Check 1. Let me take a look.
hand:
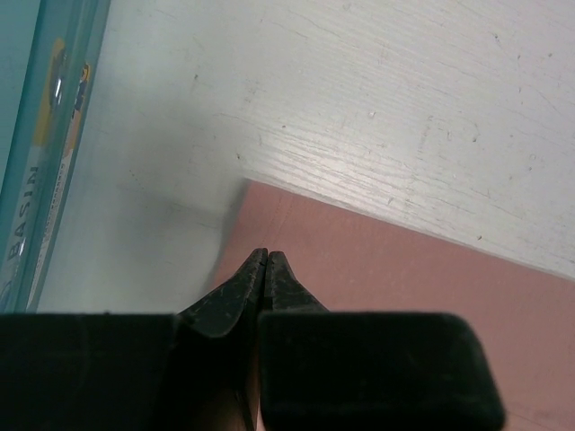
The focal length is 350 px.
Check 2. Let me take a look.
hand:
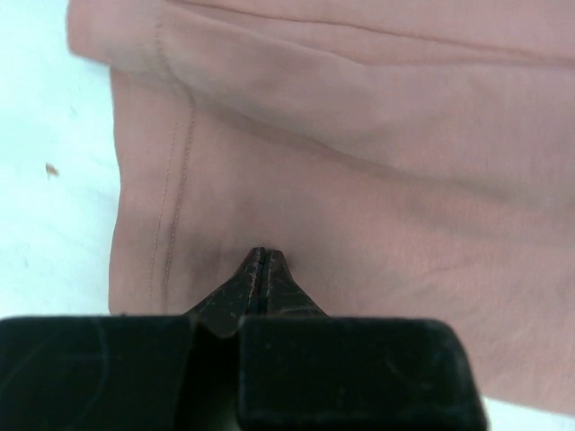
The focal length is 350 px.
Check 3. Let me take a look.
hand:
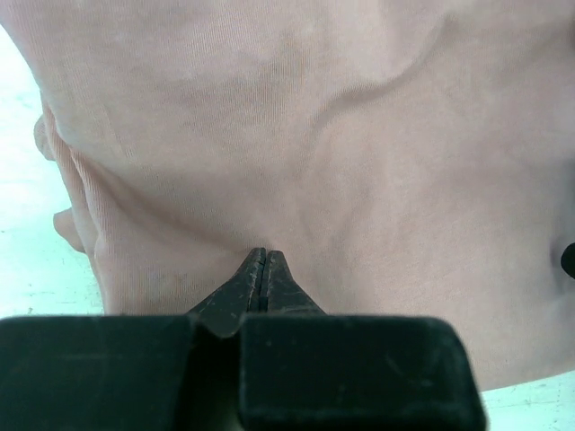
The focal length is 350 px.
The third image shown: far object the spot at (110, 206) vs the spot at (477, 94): The spot at (477, 94)
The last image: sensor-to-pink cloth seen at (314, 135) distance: 140 millimetres
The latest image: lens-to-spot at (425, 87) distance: 146 millimetres
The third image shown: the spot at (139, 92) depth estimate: 128 millimetres
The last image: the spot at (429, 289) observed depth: 160 millimetres
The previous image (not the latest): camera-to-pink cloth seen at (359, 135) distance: 126 millimetres
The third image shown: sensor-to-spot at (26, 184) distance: 164 millimetres
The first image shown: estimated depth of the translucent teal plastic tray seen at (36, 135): 126 millimetres
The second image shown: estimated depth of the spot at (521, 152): 119 millimetres
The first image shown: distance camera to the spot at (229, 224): 209 millimetres
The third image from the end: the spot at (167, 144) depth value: 199 millimetres
